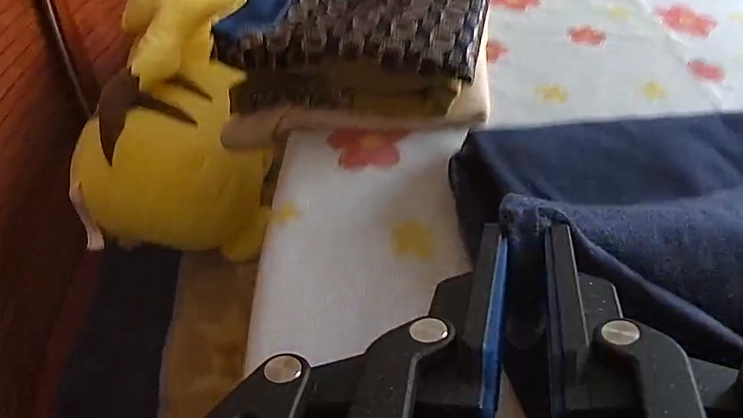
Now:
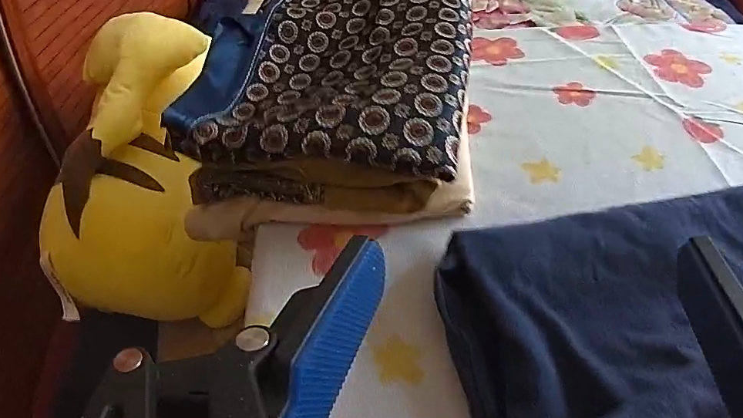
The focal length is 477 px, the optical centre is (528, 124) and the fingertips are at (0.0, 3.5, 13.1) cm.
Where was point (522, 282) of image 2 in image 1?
[528, 165]
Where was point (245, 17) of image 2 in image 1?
out of view
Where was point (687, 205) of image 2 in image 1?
[685, 122]
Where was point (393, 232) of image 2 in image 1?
[414, 135]
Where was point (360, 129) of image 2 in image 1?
[390, 35]
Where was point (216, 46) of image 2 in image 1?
out of view
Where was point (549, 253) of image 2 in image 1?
[554, 146]
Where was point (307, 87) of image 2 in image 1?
[344, 9]
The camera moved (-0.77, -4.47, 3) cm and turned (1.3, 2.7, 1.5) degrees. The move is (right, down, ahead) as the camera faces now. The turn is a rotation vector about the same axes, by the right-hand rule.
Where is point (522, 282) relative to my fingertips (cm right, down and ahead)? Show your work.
Match in image 1: (528, 165)
Lens distortion: small
With the camera's turn undone = (528, 165) rotated by (-1.3, -2.7, -1.5) degrees = (507, 176)
Parallax in y = 176 - 282 = -106 px
Pixels from centre = 176 - 124 = 52 px
Depth = (focal length * move down - pixels from centre * move ahead) / parallax = (477 * (-4.47) - 52 * 3) / (-106) = (-2132.19 - 156) / (-106) = -2288.19 / (-106) = 21.6 cm
Right of the camera: about -0.3 cm
Down from the camera: about 7.4 cm
From the fingertips = (right, down, depth) - fingertips = (-0.3, 7.4, 21.6) - (0.0, 3.5, 13.1) = (-0.3, 3.9, 8.5) cm
If I closed now, would that point be between the fingertips? no
